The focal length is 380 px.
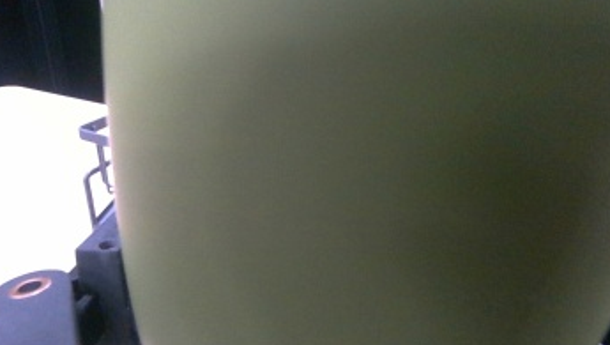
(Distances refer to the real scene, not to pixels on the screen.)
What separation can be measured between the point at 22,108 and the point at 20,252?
0.36m

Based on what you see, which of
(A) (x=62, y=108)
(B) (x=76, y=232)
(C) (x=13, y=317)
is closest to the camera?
(C) (x=13, y=317)

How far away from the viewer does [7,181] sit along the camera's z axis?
0.40m

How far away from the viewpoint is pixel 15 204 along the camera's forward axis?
367 millimetres

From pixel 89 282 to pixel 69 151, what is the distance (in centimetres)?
46.8

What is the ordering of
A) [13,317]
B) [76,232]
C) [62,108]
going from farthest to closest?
[62,108], [76,232], [13,317]

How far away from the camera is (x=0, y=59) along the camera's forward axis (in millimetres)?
1285

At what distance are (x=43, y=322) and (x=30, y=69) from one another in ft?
5.57

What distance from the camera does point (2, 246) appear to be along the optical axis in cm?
31.7

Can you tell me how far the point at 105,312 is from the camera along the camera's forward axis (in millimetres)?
82

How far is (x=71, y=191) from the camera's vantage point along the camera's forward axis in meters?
0.40

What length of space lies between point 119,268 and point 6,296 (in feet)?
0.07

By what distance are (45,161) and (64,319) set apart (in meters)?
0.46

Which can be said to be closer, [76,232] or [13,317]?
[13,317]

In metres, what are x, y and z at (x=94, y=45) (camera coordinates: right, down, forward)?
(-0.785, -0.475, 1.394)

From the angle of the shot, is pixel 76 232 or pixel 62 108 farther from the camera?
pixel 62 108

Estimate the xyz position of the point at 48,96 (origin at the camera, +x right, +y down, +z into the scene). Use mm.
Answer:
(-428, -127, 621)

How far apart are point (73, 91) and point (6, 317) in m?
1.66

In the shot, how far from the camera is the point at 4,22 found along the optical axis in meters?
1.28

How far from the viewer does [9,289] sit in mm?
74

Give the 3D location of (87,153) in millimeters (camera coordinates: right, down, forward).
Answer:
(-276, -25, 475)

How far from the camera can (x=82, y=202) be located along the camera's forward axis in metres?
0.39
